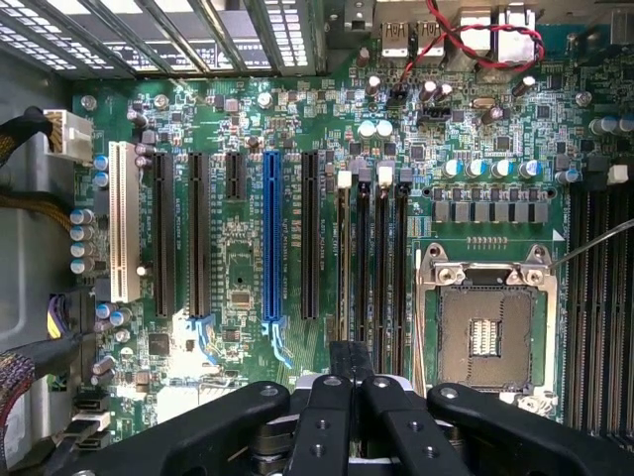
(1) In this image, is the point at 43,270 over 300 millimeters away from the camera?
Solution: No.
(2) What depth does the camera see the square metal CPU socket @ 485,338 at? Use a full sentence.
Solution: The z-distance from the camera to the square metal CPU socket @ 485,338 is 212 millimeters.
(3) So how far is the square metal CPU socket @ 485,338 from the point at 424,278? Use a full sentence.
Solution: The real-world distance between the square metal CPU socket @ 485,338 and the point at 424,278 is approximately 48 millimeters.
(4) The point at 562,159 to the point at 207,344, how far? Use a full sentence.
Solution: As the crow flies, the point at 562,159 to the point at 207,344 is 218 millimeters.
(5) What's the camera's distance to the point at 562,159? Use a full sentence.
Solution: Looking through the camera, the point at 562,159 is about 206 millimeters away.
(6) From where this photo was taken, how far away is the point at 185,16? Use a full sentence.
Solution: The distance from the camera to the point at 185,16 is 156 millimeters.
(7) Estimate the distance that separates the point at 185,16 and the point at 363,77. Use a full sentence.
Solution: Measured point to point, the point at 185,16 and the point at 363,77 are 95 millimeters apart.
